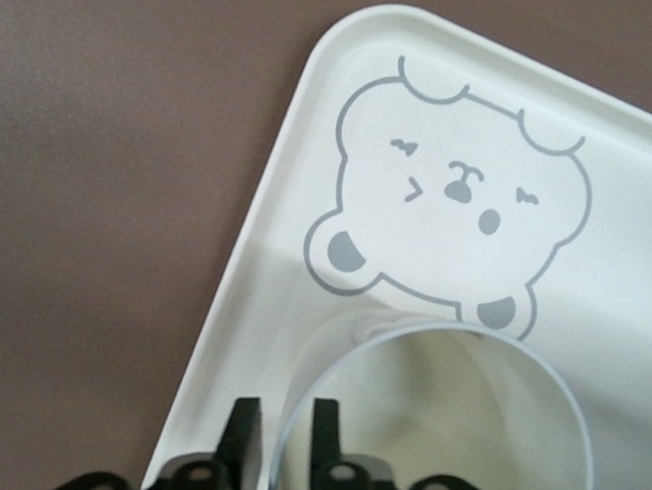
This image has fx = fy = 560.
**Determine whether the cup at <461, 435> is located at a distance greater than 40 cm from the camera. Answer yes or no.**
no

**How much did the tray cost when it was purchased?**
The purchase price of the tray cannot be determined from the photo.

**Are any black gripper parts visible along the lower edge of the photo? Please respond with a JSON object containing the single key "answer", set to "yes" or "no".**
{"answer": "yes"}

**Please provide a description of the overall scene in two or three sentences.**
A white tray with rounded corners, decorated with a grey line drawing of a cartoon animal's face, rests on a brown surface. A pale cup stands on the tray, partly cut off by the bottom of the image. Black gripper parts extend into view from the lower edge, near the rim of the cup.

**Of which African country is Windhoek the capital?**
Namibia

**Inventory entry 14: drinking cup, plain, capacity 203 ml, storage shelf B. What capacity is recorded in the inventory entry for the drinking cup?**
The recorded capacity is 203 ml.

